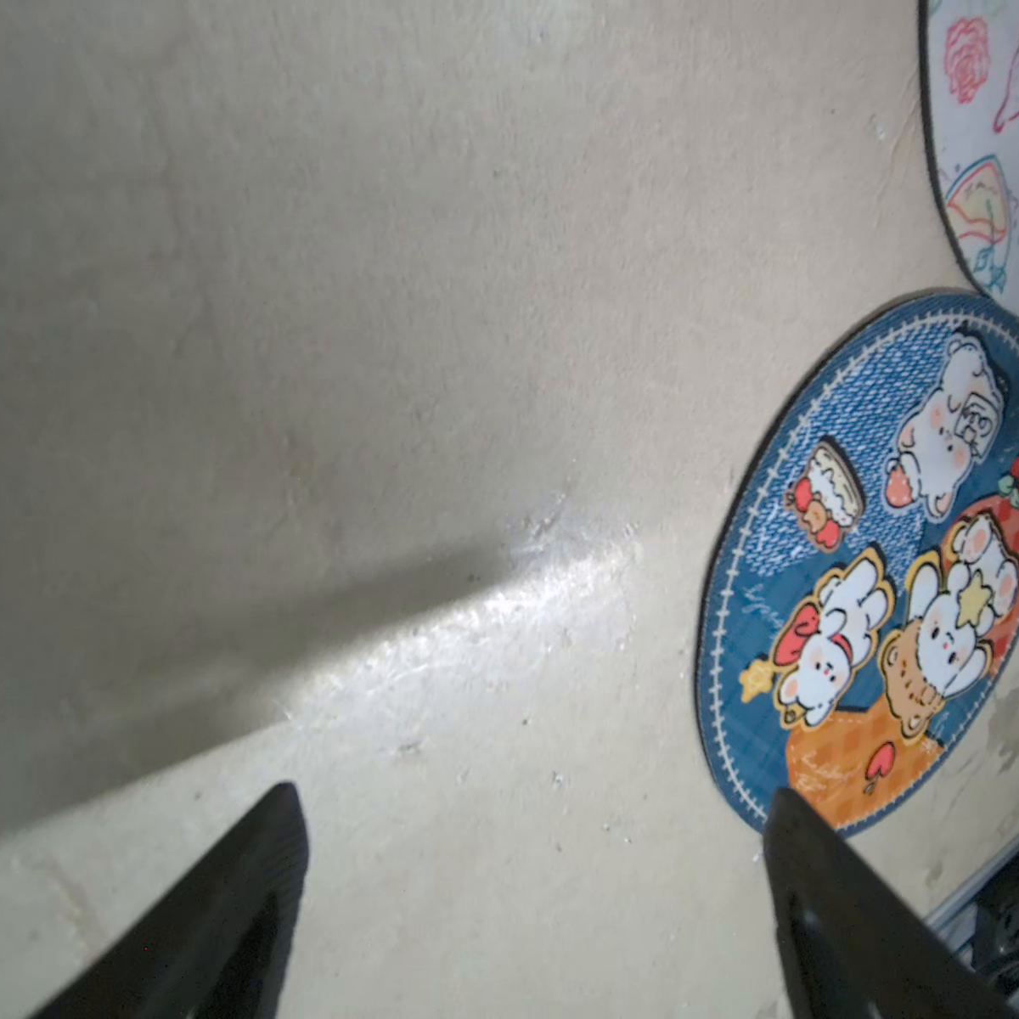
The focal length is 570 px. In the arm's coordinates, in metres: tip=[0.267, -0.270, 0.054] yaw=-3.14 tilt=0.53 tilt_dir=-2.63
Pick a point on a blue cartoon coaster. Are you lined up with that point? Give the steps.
Blue cartoon coaster: at (873, 578)
Spot straight below the gripper: (481, 700)
Error right in the picture ≈ 0.133 m
Error up in the picture ≈ 0.005 m
Picture right, in the arm's axes = (cos(yaw), sin(yaw)) = (cos(-3.14), sin(-3.14)) = (-1.000, -0.002)
Picture up, in the arm's axes = (-sin(yaw), cos(yaw)) = (0.002, -1.000)
Move = error right × picture right + error up × picture up = 0.133 × (-1.000, -0.002) + 0.005 × (0.002, -1.000) = (-0.133, -0.005) m
New position = tip + move = (0.267, -0.270) + (-0.133, -0.005) = (0.134, -0.275) m
Length of the move = √((-0.133)² + (-0.005)²) = 0.133 m
Lined up (within 0.02 m)? 0.133 ≥ 0.02, so no
